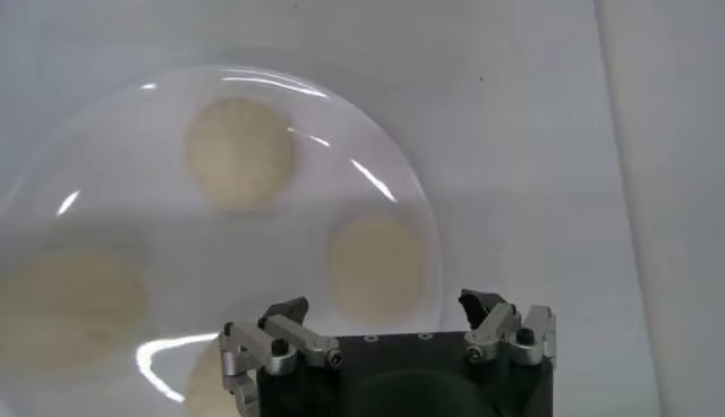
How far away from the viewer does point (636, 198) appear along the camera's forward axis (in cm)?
40.1

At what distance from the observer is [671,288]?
37.3cm

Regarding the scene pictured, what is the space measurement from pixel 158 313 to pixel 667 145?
0.484m

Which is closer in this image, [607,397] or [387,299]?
[387,299]

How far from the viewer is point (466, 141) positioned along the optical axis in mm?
358

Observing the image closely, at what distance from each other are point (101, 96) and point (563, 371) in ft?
1.546

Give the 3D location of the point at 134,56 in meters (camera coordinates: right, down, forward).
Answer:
(-0.183, -0.126, 0.293)

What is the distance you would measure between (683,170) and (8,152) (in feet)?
1.864

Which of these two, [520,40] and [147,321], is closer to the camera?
[147,321]

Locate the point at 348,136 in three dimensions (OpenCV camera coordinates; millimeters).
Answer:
(-14, -67, 316)

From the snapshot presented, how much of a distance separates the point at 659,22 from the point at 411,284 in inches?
14.27

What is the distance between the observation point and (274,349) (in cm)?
14.9

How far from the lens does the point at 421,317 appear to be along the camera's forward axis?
0.321 meters

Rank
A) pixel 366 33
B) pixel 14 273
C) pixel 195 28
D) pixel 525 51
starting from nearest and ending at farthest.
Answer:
pixel 14 273
pixel 195 28
pixel 366 33
pixel 525 51

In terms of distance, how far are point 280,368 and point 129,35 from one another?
29.6cm

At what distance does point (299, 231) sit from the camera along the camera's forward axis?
30.5 centimetres

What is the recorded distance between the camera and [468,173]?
35.5 centimetres

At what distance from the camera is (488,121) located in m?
0.368

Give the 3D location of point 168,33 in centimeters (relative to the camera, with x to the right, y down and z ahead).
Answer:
(-16.1, -14.8, 30.1)

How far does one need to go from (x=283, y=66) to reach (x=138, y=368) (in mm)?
262

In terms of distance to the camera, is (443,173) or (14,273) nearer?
(14,273)

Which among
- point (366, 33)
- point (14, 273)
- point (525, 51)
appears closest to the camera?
point (14, 273)

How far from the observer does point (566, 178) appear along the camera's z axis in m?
0.387
